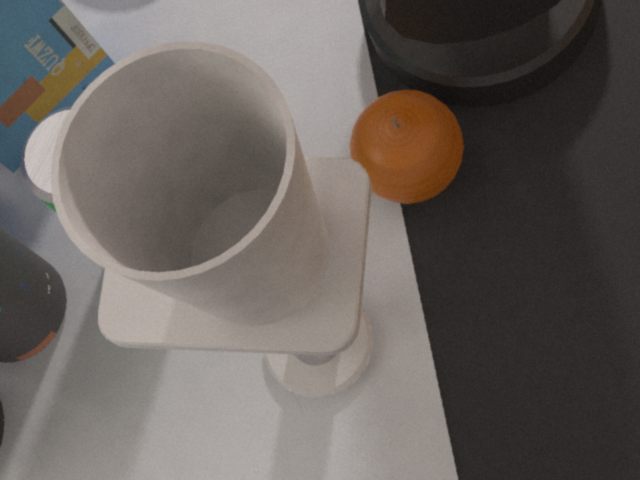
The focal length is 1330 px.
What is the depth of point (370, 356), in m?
0.72
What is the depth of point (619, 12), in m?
0.76
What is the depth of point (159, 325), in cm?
57.7
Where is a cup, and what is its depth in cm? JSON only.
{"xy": [193, 183], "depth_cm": 56.3}
